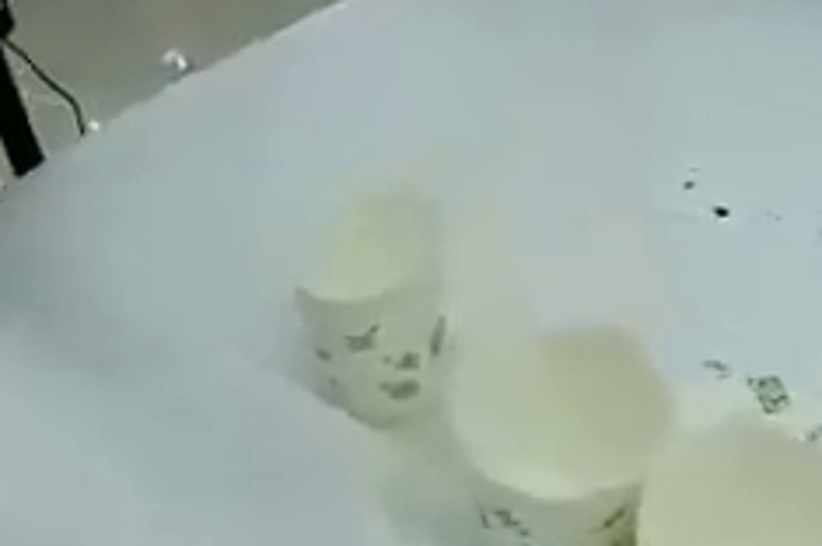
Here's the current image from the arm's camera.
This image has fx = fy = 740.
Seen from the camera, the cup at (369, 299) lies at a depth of 28 centimetres.
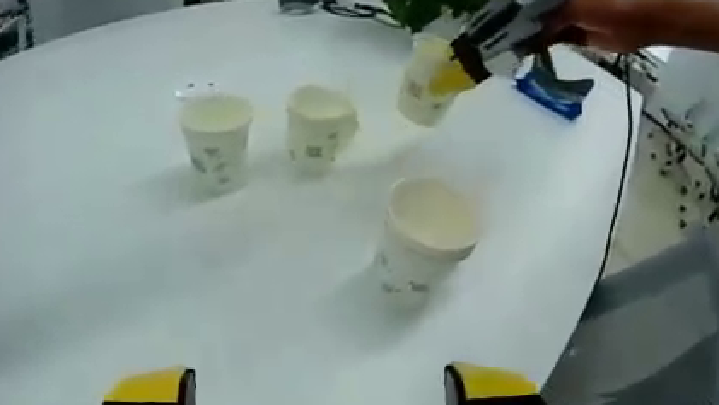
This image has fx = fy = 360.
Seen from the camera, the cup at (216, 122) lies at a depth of 34 centimetres.
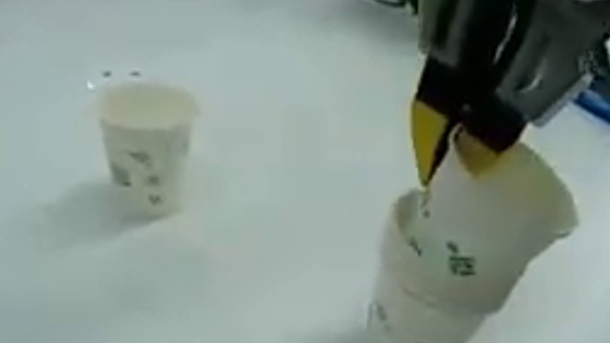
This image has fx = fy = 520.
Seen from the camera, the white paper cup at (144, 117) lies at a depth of 34 centimetres.
